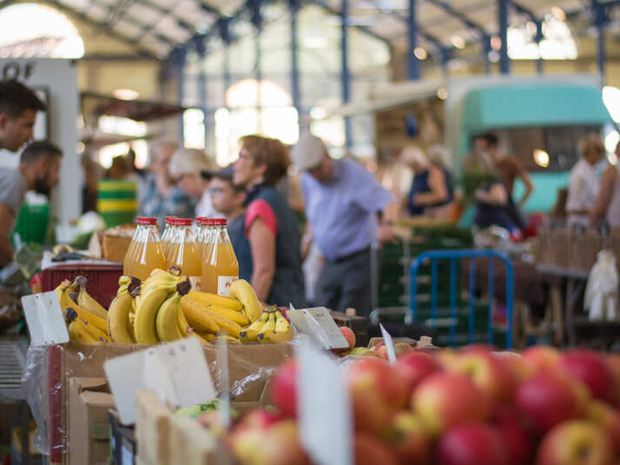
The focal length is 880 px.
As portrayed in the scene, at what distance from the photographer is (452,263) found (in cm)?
631

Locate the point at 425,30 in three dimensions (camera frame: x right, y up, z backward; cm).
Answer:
(334, 587, -2562)

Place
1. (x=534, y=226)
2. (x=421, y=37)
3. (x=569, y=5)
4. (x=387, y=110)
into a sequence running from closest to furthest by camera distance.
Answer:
(x=534, y=226) < (x=387, y=110) < (x=569, y=5) < (x=421, y=37)

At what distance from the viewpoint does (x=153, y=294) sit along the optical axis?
217 centimetres

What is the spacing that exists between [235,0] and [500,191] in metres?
18.1

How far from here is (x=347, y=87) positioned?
78.9 ft

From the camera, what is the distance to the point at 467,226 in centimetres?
988

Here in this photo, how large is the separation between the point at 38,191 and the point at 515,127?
7.57 metres

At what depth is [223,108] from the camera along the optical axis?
94.2 ft

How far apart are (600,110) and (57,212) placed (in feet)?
24.2

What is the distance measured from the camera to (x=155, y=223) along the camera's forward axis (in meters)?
2.76

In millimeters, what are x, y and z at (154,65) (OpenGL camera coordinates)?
(-5869, 6297, -33242)

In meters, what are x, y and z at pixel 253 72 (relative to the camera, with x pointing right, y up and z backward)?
(-1.91, 5.39, -29.73)

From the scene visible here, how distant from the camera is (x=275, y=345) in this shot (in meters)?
2.17

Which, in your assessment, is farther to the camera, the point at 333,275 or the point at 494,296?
the point at 494,296

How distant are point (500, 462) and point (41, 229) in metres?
5.45

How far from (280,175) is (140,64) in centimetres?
2999

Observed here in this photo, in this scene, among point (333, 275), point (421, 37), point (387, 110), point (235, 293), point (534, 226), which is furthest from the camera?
point (421, 37)

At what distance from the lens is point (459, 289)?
22.7 feet

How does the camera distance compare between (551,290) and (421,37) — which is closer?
(551,290)

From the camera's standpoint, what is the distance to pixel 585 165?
8.47 metres

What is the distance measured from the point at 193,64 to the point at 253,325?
29.8 m

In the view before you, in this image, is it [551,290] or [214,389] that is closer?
[214,389]
